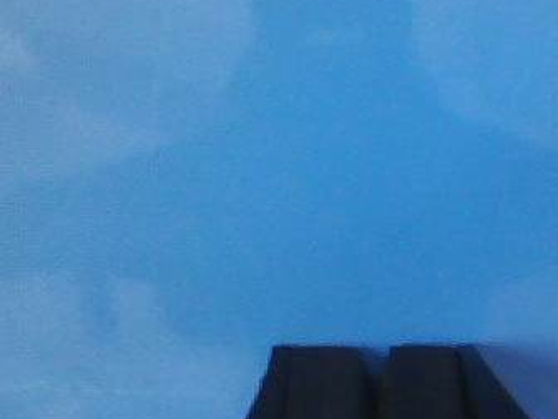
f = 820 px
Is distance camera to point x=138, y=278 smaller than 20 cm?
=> Yes
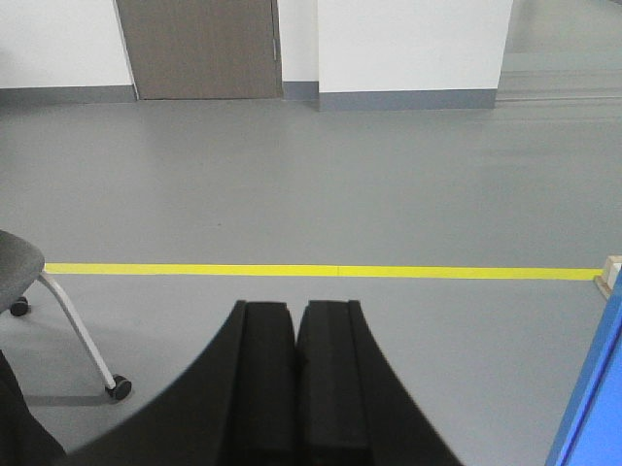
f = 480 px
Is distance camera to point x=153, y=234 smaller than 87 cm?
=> No
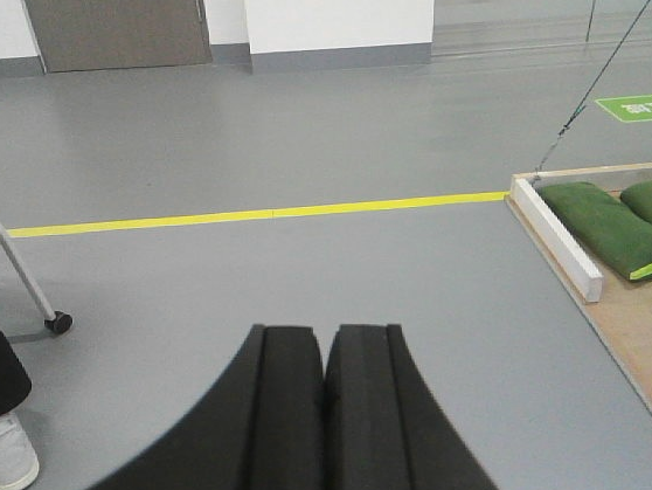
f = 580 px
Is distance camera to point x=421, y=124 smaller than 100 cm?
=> No
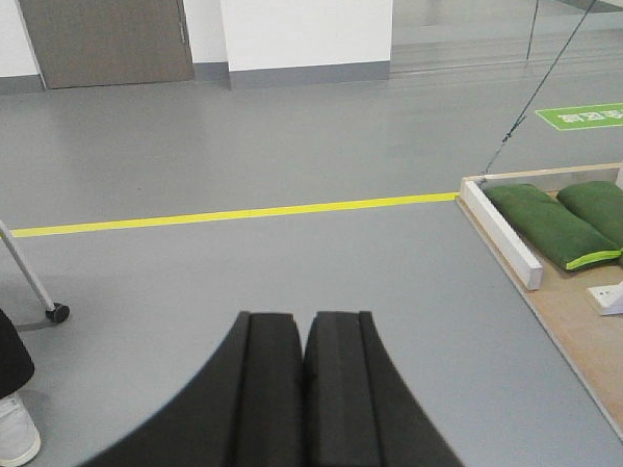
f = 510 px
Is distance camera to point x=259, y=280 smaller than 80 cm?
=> No
